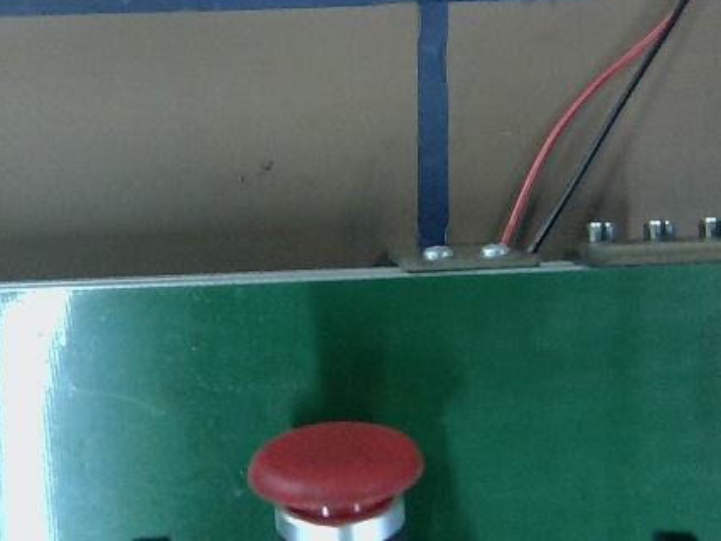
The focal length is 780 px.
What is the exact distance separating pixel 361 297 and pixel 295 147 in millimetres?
86

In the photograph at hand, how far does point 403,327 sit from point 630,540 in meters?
0.079

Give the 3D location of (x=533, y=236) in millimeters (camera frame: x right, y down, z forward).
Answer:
(57, -11, 262)

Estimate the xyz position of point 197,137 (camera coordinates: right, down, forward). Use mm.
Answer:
(-54, -45, 262)

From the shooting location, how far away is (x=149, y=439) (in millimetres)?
198

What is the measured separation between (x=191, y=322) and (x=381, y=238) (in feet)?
0.285

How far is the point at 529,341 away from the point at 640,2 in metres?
0.132

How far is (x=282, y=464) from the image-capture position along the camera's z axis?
0.184m

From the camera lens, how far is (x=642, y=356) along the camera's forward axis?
0.194 m

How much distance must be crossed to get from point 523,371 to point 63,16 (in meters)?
0.189

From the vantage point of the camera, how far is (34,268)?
0.265m

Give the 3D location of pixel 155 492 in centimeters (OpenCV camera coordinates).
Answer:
(-5.2, 5.7, 19.9)

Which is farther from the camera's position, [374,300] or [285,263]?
[285,263]

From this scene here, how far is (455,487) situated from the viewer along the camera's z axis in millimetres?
198

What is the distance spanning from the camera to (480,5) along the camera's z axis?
0.258 m

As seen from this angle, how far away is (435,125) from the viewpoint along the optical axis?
0.854 feet

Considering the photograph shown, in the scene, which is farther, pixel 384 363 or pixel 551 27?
pixel 551 27

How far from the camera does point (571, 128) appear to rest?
0.854 ft

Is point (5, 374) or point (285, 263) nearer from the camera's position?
point (5, 374)

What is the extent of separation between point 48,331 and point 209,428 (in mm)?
48

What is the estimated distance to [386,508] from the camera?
0.599ft
